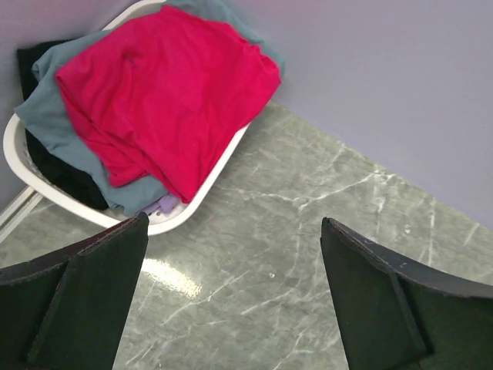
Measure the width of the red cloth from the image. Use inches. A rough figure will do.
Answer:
approximately 8 inches
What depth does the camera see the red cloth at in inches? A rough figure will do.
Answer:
approximately 16 inches
